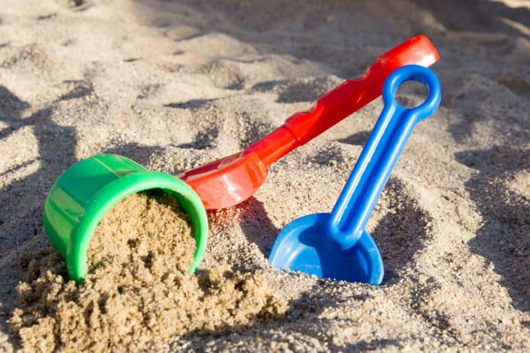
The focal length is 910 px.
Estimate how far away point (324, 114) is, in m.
0.685
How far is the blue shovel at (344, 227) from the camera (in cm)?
64.6
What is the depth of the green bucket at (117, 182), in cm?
57.3
